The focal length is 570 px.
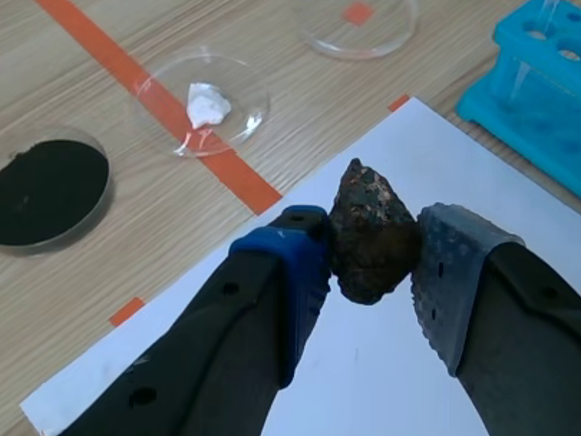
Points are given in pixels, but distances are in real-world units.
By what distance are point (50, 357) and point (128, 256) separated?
2.65 inches

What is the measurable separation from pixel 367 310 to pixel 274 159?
11.6 centimetres

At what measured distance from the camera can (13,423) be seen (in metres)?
0.282

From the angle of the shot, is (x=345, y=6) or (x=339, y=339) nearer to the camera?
(x=339, y=339)

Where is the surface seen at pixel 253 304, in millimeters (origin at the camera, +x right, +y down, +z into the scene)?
(-7, 16, 101)

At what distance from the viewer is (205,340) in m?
0.089

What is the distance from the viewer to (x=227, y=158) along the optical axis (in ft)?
1.185

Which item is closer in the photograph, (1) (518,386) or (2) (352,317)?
(1) (518,386)

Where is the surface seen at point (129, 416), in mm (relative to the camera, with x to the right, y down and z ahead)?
(-21, 26, 75)

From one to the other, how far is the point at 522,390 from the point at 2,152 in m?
0.363

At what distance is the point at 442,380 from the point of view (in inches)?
10.97

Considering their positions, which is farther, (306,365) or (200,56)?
(200,56)

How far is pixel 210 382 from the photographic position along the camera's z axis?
0.273 ft

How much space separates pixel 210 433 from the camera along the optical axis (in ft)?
0.274

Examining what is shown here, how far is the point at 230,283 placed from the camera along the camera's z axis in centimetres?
10.7

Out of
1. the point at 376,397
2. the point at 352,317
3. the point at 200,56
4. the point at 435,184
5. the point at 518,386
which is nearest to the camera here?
the point at 518,386

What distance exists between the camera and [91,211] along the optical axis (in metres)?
0.338

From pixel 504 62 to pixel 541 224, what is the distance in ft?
0.326

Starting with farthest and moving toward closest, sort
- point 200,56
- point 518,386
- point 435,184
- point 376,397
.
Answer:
1. point 200,56
2. point 435,184
3. point 376,397
4. point 518,386

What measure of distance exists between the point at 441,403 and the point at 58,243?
0.231m

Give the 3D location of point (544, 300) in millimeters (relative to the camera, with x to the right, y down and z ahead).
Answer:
(46, 15, 99)

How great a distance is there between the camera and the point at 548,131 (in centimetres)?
34.1

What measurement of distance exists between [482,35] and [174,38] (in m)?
0.226
